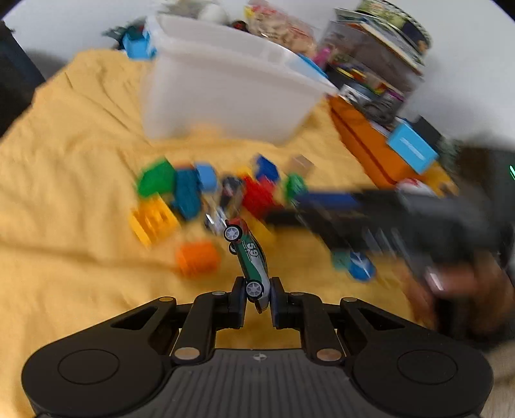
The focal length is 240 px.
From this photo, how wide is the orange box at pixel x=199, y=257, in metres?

0.035 m

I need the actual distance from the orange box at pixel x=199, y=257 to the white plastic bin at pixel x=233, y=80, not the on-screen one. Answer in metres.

0.190 m

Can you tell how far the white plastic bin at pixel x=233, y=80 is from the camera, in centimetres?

22.5 cm

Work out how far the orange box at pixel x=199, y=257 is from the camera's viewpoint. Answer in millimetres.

182 mm

